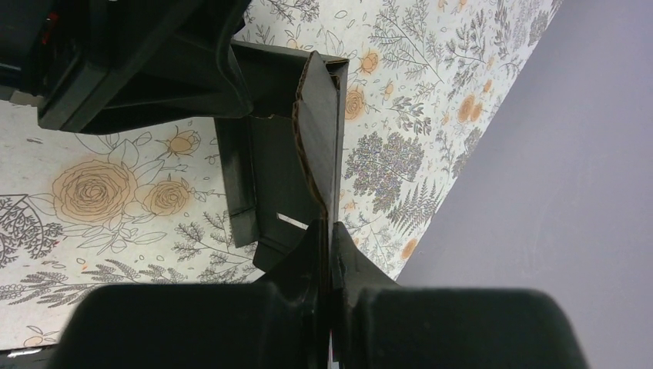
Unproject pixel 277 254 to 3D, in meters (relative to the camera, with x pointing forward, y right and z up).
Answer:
(0.268, -0.042, -0.053)

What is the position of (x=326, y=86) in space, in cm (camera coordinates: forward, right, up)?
(13.5, -0.1, 4.1)

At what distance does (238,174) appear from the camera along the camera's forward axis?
236 millimetres

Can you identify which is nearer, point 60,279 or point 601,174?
point 60,279

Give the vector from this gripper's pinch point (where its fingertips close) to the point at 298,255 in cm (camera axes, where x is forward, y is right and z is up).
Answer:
(-4.8, -0.9, -0.2)

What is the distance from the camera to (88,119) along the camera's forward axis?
10.6cm

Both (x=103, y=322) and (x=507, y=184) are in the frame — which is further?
(x=507, y=184)

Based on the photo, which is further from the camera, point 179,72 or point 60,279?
point 60,279

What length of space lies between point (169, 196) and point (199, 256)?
63 millimetres

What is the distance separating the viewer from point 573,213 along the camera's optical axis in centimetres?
51.0

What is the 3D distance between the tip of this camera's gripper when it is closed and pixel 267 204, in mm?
110

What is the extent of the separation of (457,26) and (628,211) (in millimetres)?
377

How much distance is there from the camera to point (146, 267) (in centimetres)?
23.1

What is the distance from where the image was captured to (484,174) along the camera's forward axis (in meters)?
0.594

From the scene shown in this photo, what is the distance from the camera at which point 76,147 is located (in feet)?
0.561

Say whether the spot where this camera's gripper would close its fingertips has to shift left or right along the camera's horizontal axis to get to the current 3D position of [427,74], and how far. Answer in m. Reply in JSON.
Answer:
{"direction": "right", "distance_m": 0.108}

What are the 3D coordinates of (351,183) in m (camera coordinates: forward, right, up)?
(0.356, 0.023, 0.005)

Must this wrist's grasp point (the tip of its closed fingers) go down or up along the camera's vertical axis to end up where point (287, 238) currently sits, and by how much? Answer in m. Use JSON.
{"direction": "down", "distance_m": 0.020}

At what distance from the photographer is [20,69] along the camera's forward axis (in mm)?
93

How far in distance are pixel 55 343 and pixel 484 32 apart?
19.94 inches

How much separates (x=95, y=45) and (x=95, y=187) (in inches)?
5.27

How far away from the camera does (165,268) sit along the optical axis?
0.242m

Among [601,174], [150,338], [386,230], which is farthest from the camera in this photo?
[601,174]

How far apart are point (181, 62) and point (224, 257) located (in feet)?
0.645

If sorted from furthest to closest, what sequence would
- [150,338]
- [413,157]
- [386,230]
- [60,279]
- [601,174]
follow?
[601,174] → [386,230] → [413,157] → [60,279] → [150,338]

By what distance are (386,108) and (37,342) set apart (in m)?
0.325

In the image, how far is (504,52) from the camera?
18.50 inches
